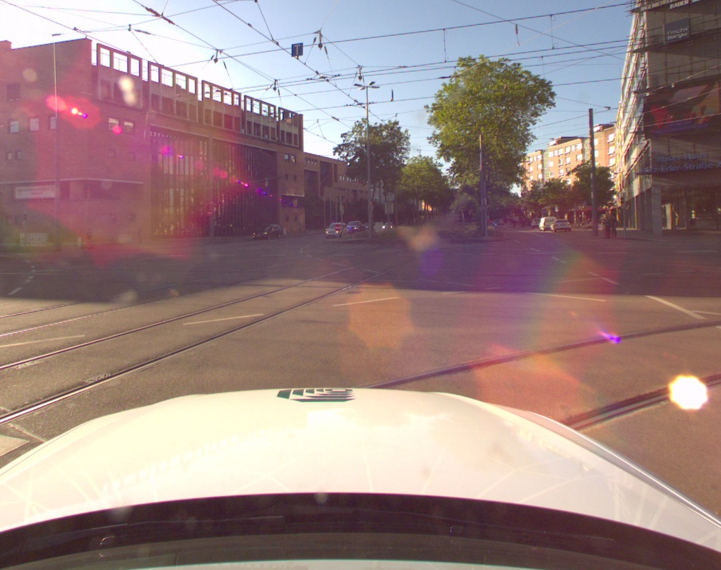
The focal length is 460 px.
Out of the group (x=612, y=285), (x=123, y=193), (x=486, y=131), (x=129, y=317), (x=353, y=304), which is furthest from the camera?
(x=123, y=193)

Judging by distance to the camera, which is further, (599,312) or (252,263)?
(252,263)

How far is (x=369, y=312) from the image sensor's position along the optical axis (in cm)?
838

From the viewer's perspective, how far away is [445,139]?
4575 centimetres

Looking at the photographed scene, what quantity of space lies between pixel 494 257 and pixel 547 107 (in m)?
35.7

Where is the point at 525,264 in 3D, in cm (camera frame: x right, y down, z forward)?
(569, -82, 1708)

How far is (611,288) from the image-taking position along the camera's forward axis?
10967 millimetres

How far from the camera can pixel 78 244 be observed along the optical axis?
41.5 meters

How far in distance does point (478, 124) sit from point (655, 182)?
47.5ft

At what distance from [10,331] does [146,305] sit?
8.38ft

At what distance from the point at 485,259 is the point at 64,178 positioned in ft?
136

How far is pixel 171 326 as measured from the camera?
7327 mm

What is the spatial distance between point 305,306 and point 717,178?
1538 inches

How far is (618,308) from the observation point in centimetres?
850

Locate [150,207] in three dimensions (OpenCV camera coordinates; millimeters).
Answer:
(-23373, -8359, 48052)

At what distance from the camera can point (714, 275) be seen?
13.2 m

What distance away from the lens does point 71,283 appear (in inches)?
534

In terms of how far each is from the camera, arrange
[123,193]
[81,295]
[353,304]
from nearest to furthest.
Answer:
1. [353,304]
2. [81,295]
3. [123,193]

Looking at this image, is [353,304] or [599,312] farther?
[353,304]

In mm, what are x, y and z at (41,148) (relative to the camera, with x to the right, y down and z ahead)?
(-31901, -13188, 41234)

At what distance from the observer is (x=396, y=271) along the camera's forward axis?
50.7 ft

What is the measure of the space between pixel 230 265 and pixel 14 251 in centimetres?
3562

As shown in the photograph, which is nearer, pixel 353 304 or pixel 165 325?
pixel 165 325
